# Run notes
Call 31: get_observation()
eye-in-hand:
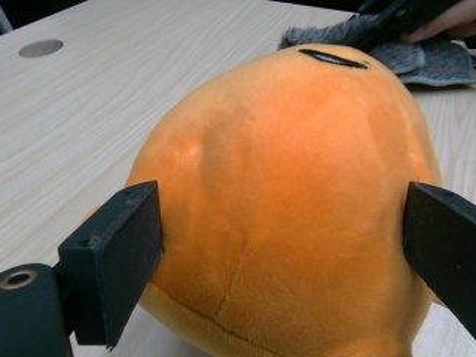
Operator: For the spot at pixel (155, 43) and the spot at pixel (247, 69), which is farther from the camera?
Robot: the spot at pixel (155, 43)
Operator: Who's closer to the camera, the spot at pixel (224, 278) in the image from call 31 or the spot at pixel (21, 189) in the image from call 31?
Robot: the spot at pixel (224, 278) in the image from call 31
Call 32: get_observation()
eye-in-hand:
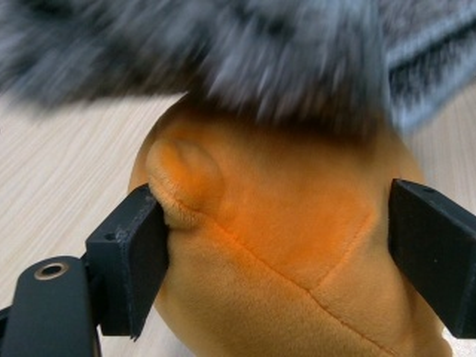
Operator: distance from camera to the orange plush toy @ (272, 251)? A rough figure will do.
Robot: 3 inches
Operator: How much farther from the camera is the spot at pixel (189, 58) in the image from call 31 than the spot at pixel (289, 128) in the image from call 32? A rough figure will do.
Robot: 11 inches
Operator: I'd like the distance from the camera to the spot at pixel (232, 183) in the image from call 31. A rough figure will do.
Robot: 3 inches
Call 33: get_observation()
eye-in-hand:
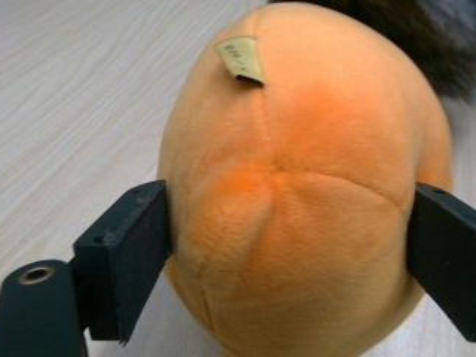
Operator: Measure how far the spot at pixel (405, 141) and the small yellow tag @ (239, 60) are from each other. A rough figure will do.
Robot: 2 inches
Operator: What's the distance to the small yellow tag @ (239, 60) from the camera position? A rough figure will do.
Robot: 3 inches
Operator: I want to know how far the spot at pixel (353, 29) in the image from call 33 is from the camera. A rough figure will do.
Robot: 3 inches
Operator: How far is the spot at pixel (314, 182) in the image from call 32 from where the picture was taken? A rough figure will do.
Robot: 3 inches
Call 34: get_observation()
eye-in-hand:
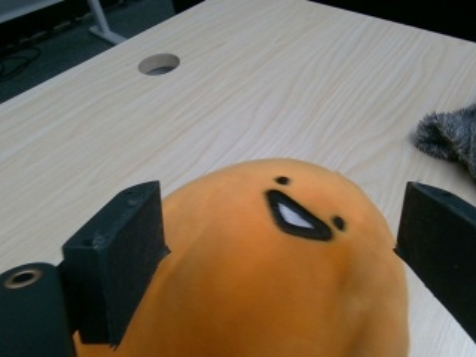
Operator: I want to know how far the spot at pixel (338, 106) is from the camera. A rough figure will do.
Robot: 12 inches
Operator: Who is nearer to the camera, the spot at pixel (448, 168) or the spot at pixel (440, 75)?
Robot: the spot at pixel (448, 168)
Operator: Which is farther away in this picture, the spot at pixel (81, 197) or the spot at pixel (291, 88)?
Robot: the spot at pixel (291, 88)
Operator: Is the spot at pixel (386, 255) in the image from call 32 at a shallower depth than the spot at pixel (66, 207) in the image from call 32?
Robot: yep
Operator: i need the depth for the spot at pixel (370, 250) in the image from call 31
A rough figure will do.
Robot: 3 inches
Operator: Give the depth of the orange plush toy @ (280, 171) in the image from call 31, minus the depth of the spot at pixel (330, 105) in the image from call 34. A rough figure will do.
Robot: -9 inches
